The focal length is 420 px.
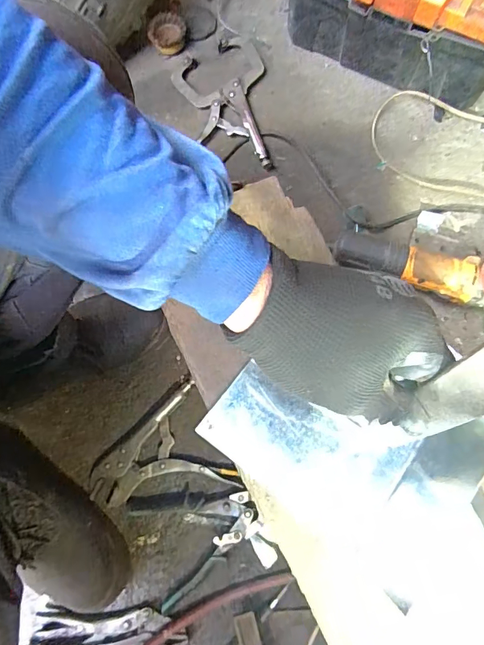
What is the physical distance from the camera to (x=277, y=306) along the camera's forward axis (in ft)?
0.72

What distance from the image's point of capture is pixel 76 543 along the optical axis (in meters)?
0.57

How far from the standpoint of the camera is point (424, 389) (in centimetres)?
25.8

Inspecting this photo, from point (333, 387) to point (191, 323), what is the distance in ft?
0.56

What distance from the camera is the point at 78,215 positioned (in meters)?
0.21

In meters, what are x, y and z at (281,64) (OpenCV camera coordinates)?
(0.074, -0.486, 0.771)

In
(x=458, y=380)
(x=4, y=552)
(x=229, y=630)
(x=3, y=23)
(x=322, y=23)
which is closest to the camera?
(x=3, y=23)

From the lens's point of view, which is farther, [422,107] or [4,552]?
[422,107]

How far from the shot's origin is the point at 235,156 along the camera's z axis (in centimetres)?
73.4

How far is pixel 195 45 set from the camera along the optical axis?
0.78 metres

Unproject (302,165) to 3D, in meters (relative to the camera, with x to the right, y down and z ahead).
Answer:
(0.106, -0.277, 0.729)

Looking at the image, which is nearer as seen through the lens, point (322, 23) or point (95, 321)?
point (95, 321)

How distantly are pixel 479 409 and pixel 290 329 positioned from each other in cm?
11.7

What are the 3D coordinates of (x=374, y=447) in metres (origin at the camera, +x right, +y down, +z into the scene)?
(0.108, 0.101, 0.348)

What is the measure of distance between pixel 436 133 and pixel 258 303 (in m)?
0.69

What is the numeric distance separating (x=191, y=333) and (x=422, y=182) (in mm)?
542

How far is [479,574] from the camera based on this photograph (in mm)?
328

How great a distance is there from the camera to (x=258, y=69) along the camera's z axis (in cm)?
74.8

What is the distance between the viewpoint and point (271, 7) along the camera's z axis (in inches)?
30.90

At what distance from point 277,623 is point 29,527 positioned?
0.34 metres

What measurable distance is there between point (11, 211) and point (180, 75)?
0.68 m

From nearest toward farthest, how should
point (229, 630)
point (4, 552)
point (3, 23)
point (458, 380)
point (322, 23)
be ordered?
point (3, 23), point (458, 380), point (4, 552), point (229, 630), point (322, 23)

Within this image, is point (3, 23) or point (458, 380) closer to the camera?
point (3, 23)
